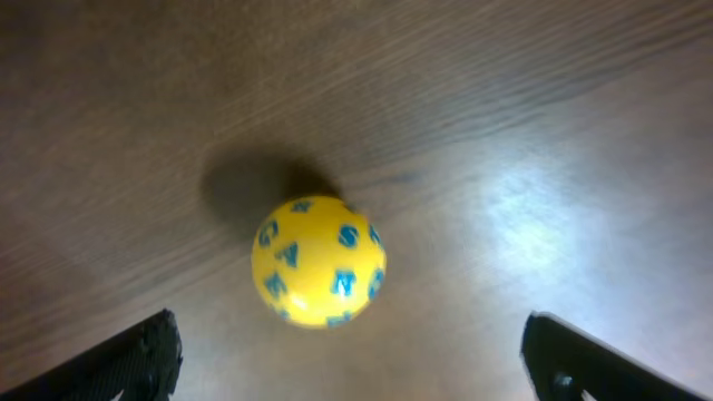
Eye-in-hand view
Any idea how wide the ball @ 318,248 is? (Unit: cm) About 5.8 centimeters.
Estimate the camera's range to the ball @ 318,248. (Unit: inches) About 6.0 inches.
